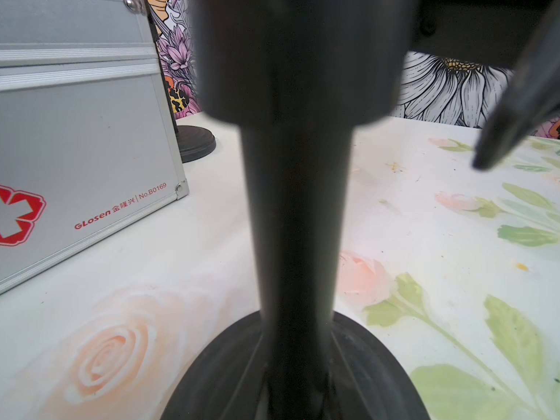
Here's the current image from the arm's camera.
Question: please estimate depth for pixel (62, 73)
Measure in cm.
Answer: It's about 16.2 centimeters away.

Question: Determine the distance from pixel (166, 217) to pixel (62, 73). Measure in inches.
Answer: Just about 4.7 inches.

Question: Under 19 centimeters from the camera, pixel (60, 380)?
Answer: yes

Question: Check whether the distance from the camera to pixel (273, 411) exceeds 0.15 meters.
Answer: no

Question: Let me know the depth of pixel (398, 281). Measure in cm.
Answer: The camera is 16.9 centimeters from pixel (398, 281).

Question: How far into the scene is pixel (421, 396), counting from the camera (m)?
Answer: 0.114 meters or so.

